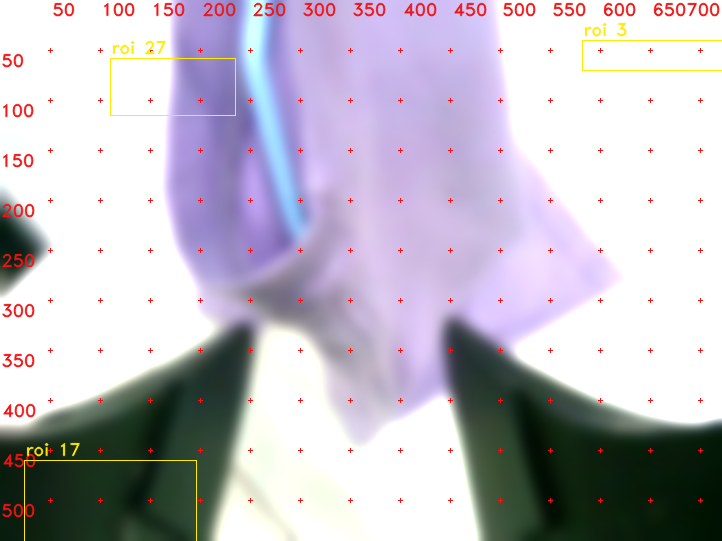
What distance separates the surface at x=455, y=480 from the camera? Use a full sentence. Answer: Measured from the camera, the surface at x=455, y=480 is 0.228 meters away.
